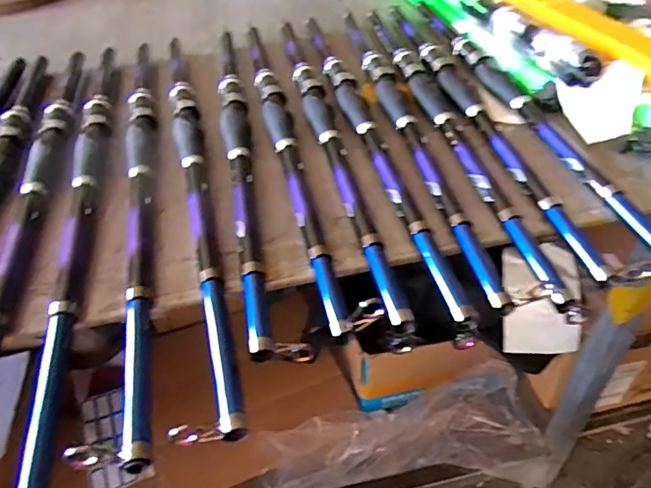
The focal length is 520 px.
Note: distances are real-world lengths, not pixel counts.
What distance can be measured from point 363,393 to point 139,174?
665mm

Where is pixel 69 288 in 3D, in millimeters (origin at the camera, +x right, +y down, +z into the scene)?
(-212, 37, 426)

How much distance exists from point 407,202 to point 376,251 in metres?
0.07

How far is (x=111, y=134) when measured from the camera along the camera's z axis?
601 mm

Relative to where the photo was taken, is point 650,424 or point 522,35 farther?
point 650,424

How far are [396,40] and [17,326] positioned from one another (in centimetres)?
60.3

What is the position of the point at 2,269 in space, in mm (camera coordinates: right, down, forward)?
(-278, 22, 444)

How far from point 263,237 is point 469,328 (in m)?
0.20

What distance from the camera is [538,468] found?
934mm

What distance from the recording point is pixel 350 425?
1.01 metres

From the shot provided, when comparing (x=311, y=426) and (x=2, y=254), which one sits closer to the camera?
(x=2, y=254)

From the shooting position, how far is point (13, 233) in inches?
19.03

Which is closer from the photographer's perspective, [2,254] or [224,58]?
[2,254]

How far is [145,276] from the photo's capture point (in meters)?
0.43

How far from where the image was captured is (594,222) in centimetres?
47.0

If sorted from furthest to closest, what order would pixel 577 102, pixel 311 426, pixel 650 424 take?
pixel 650 424, pixel 311 426, pixel 577 102

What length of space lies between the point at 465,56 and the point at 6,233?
0.57 m

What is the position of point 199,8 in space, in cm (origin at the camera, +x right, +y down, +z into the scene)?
(-22.9, -42.9, 93.7)

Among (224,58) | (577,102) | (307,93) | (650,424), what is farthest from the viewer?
(650,424)

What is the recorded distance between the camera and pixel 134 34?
2.767 feet

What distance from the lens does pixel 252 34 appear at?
782mm

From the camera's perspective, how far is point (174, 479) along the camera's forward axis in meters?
0.96

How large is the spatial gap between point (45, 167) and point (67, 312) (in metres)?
0.23
